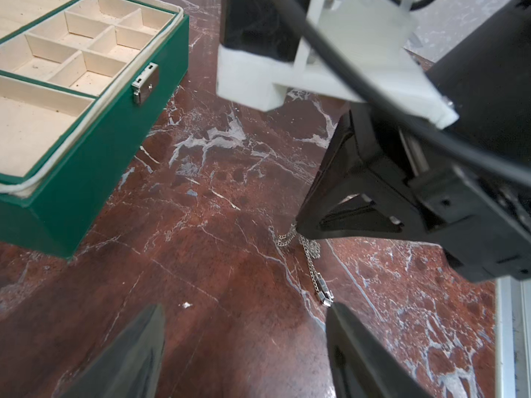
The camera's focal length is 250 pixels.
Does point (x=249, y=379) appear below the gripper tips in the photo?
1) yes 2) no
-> 1
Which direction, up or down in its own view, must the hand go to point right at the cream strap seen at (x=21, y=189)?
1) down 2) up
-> 2
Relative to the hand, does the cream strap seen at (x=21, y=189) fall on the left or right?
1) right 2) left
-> 2
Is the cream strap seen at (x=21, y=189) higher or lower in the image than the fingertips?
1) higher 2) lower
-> 1
